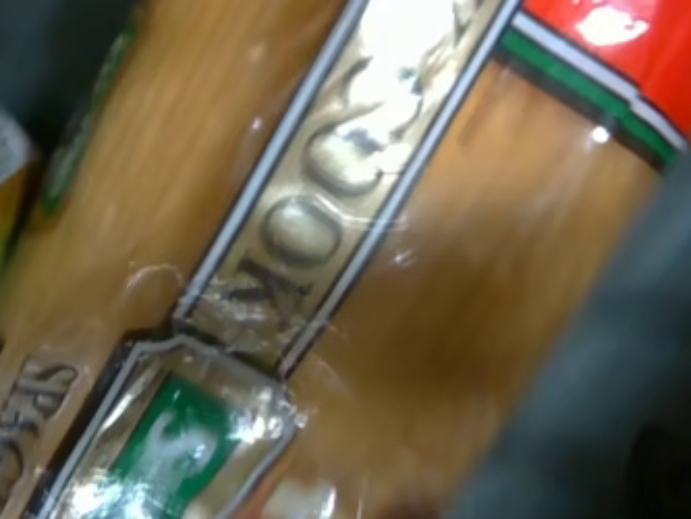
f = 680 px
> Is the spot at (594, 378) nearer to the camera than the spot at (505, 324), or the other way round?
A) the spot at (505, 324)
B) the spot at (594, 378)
A)
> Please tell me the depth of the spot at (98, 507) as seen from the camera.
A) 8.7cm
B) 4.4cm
A)
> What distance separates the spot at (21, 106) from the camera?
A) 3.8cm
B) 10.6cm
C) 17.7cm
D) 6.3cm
B)
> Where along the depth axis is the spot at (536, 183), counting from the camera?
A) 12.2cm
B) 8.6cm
B)
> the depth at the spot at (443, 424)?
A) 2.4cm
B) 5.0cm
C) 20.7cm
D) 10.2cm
D)
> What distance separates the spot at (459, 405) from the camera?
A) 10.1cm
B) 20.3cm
A)
